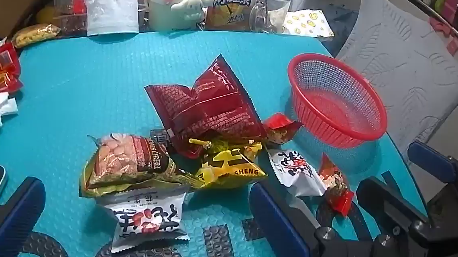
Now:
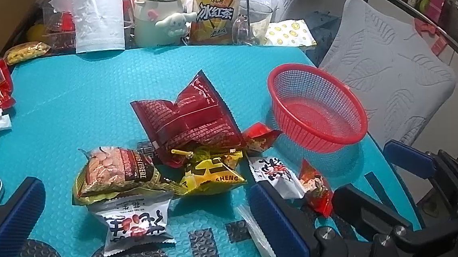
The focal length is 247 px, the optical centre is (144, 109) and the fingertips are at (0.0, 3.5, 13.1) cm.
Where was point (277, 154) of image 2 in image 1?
[296, 147]
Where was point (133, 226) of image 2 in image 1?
[145, 221]
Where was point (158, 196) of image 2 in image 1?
[173, 189]
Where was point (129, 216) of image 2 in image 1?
[140, 210]
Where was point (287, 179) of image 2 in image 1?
[308, 175]
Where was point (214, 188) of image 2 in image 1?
[232, 181]
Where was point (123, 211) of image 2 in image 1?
[134, 204]
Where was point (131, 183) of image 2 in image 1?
[144, 174]
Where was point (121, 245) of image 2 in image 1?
[130, 241]
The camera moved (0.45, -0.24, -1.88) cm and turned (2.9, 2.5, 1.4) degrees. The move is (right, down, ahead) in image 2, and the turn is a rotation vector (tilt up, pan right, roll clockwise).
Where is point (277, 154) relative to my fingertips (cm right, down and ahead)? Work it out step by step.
Same point in image 1: (296, 147)
Lens distortion: too large to triangulate
Estimated depth ~ 29.4 cm
Right of the camera ~ 17.8 cm
Down from the camera ~ 6.0 cm
Offset = (right, down, depth) - fingertips = (17.8, 6.0, 29.4) - (0.0, 3.5, 13.1) = (17.8, 2.5, 16.3) cm
Between the fingers? no
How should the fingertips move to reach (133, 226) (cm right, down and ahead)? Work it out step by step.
Same point in image 1: (145, 221)
Lens distortion: too large to triangulate
Estimated depth ~ 19.6 cm
Right of the camera ~ -1.0 cm
Down from the camera ~ 10.1 cm
Offset = (right, down, depth) - fingertips = (-1.0, 10.1, 19.6) - (0.0, 3.5, 13.1) = (-1.0, 6.6, 6.5) cm
Between the fingers? no
